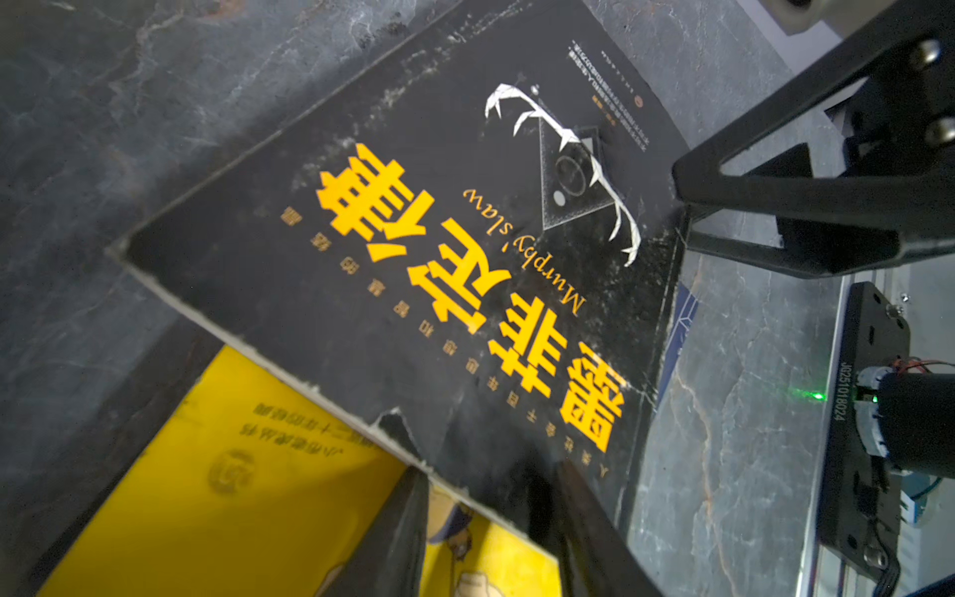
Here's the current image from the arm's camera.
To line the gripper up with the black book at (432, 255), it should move 0.6 inches left and 2.1 inches up.
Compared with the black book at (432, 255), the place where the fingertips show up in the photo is lower.
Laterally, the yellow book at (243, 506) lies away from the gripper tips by 2.1 inches left.
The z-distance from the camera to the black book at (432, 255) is 4.0 inches.
